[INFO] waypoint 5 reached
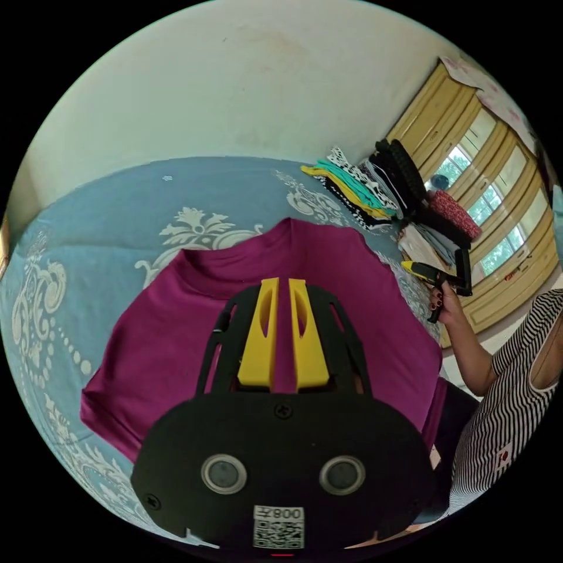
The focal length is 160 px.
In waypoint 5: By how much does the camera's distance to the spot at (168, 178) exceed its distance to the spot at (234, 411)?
The front-to-back separation from the spot at (234, 411) back to the spot at (168, 178) is 23.0 cm.

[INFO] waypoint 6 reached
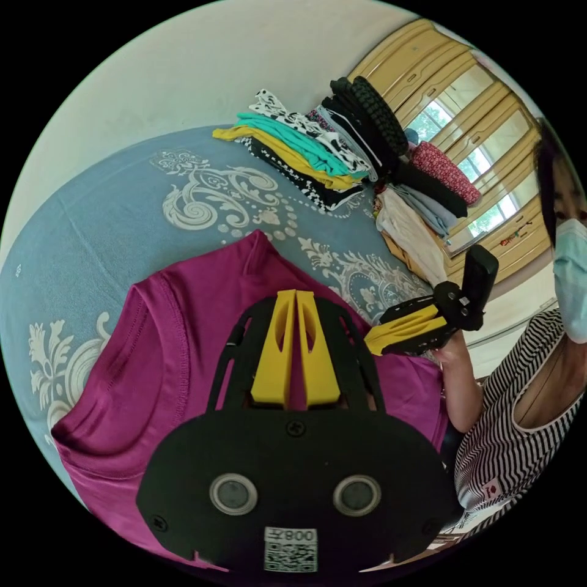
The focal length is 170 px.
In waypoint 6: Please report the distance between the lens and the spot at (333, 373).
The depth of the spot at (333, 373) is 7.0 cm.

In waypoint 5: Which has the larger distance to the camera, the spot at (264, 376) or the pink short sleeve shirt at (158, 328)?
Given the spot at (264, 376) and the pink short sleeve shirt at (158, 328), the farther one from the lens is the pink short sleeve shirt at (158, 328).

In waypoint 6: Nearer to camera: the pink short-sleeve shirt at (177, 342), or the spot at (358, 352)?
Between the pink short-sleeve shirt at (177, 342) and the spot at (358, 352), the one more in the foreground is the spot at (358, 352).

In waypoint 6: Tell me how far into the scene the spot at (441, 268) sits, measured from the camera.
The camera is separated from the spot at (441, 268) by 50.1 cm.

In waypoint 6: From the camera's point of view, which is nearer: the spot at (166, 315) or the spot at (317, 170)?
Out of the spot at (166, 315) and the spot at (317, 170), closest to the camera is the spot at (166, 315).

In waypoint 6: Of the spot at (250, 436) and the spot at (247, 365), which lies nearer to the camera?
The nearer to the camera, of the spot at (250, 436) and the spot at (247, 365), is the spot at (250, 436).

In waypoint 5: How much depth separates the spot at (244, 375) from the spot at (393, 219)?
The spot at (393, 219) sits deeper in the scene than the spot at (244, 375), by 69.7 cm.

